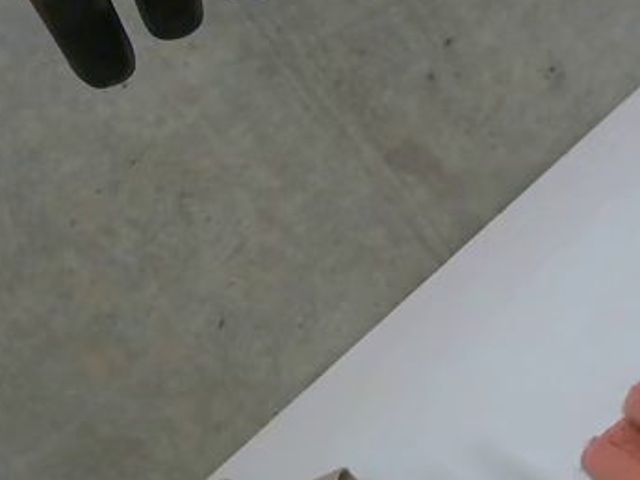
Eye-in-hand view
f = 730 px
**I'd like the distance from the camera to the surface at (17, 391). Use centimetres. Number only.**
65.0

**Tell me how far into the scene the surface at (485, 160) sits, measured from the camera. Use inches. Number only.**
28.8

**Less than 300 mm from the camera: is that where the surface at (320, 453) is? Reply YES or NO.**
NO

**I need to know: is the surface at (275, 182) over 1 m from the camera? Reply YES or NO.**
NO

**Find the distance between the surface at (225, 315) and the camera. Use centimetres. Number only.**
68.4

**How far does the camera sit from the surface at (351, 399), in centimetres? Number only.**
58.8

